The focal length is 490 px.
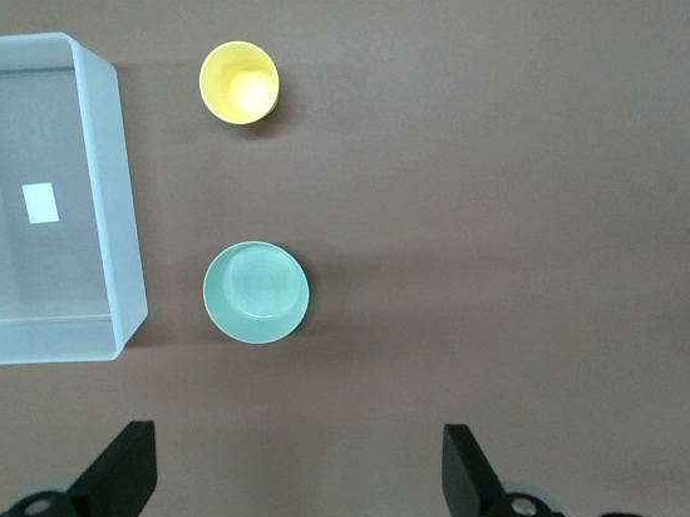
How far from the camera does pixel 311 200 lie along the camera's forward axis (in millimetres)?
570

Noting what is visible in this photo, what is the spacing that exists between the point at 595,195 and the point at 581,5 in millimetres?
210

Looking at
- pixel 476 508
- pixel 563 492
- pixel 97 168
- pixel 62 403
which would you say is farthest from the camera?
pixel 563 492

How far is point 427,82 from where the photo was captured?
542mm

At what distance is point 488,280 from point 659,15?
1.129 ft

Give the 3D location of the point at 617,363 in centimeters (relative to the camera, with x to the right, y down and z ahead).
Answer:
(34.4, 13.2, 62.2)

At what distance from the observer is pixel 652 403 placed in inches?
25.03

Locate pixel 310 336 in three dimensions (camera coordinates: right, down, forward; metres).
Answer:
(-0.043, 0.097, 0.608)

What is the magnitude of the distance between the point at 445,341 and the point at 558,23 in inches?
15.24

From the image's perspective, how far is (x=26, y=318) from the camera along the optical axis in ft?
1.95

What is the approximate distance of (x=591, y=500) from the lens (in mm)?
667

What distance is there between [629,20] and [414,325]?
0.42 m

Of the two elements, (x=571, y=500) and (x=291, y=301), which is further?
(x=571, y=500)

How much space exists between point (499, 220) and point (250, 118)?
31.0 cm

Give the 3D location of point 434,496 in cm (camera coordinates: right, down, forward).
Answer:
(12.0, 32.0, 66.2)

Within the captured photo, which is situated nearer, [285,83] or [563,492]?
[285,83]

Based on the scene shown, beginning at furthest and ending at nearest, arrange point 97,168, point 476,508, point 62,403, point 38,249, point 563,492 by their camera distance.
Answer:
point 563,492
point 62,403
point 38,249
point 97,168
point 476,508

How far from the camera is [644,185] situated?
57.2 cm

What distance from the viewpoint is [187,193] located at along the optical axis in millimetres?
566

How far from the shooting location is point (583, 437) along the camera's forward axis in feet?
2.12

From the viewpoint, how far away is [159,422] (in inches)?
24.85

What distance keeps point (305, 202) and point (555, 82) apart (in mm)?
313

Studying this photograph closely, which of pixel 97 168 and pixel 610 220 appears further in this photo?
pixel 610 220
